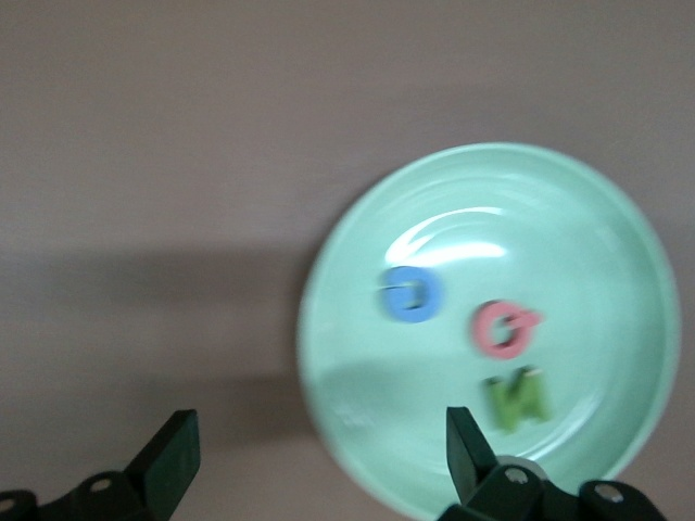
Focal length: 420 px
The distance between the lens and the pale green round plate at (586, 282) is 23.2 cm.
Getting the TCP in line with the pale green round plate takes 14.3 cm to the right and 4.0 cm up.
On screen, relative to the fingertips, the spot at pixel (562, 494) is lower.
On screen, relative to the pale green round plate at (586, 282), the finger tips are lower.
